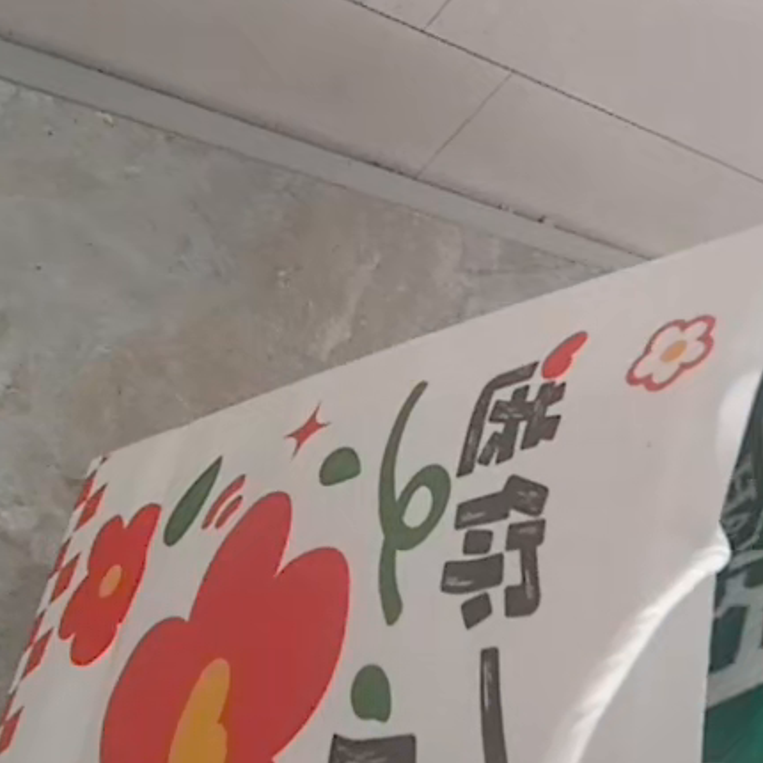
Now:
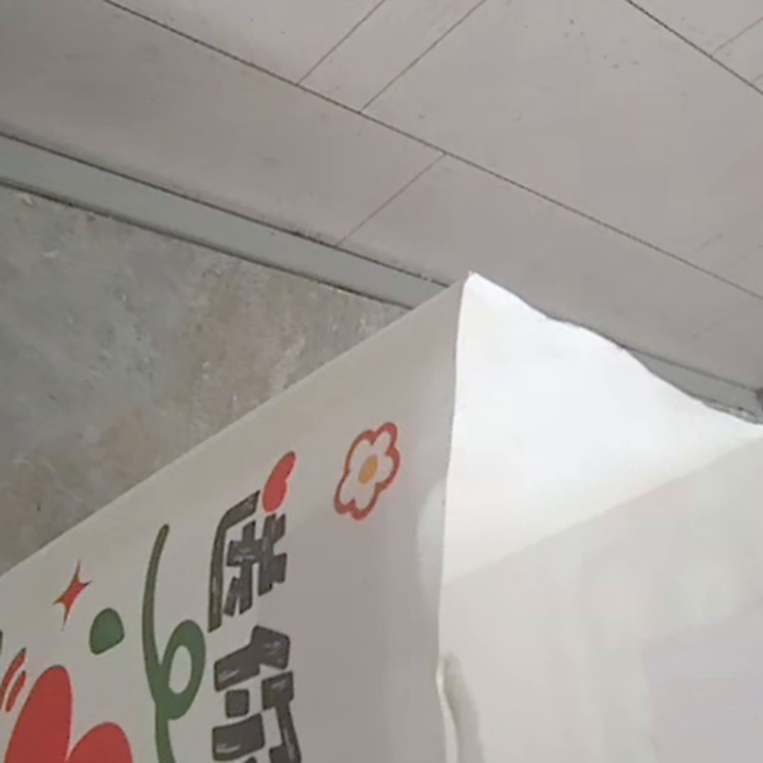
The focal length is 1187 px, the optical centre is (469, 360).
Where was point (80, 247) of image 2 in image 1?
[161, 163]
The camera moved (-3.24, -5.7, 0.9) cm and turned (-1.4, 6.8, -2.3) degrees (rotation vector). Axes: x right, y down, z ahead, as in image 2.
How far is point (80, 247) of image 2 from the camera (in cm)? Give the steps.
In image 1: (161, 163)
Lens distortion: small, but non-square pixels can throw off triangulation
Estimated depth ≈ 50.2 cm
